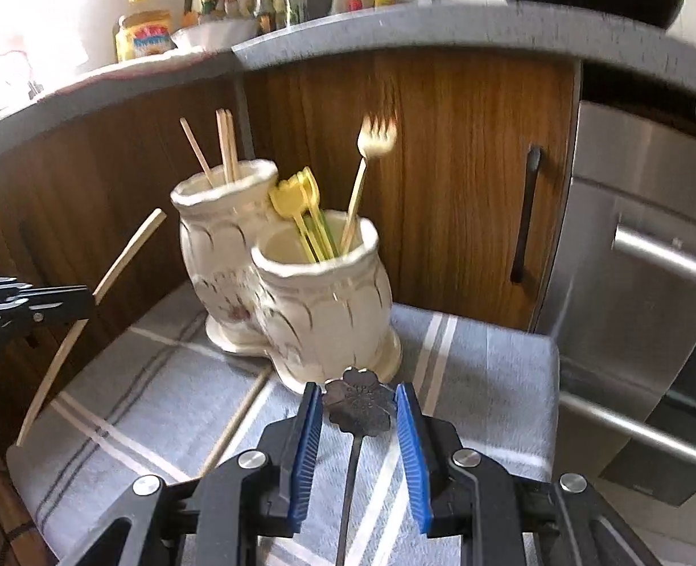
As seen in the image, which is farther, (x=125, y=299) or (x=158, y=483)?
(x=125, y=299)

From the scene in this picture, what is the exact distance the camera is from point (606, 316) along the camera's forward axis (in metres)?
0.304

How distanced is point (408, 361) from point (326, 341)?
0.100m

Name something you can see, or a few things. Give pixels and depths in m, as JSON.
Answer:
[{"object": "grey checked cloth", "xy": [144, 392], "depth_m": 0.270}, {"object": "dark flower-headed spoon", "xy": [358, 409], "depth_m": 0.121}]

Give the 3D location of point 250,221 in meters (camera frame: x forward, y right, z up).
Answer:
(0.232, -0.066, 0.043)

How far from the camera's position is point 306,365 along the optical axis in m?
0.224

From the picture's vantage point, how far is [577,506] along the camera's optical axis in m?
0.050

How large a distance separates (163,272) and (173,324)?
177 millimetres

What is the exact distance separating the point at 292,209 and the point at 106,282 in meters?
0.136

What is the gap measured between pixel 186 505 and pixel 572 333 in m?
0.410

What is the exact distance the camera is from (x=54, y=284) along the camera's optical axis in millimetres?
343

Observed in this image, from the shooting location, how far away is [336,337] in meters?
0.208

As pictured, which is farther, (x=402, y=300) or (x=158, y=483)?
(x=402, y=300)

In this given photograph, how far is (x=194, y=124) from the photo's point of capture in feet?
1.488

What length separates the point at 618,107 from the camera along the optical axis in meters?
0.215

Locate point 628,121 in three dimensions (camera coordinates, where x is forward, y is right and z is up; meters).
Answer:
(0.209, 0.243, 0.149)

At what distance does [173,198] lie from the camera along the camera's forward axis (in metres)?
0.226

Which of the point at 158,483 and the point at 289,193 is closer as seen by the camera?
the point at 158,483
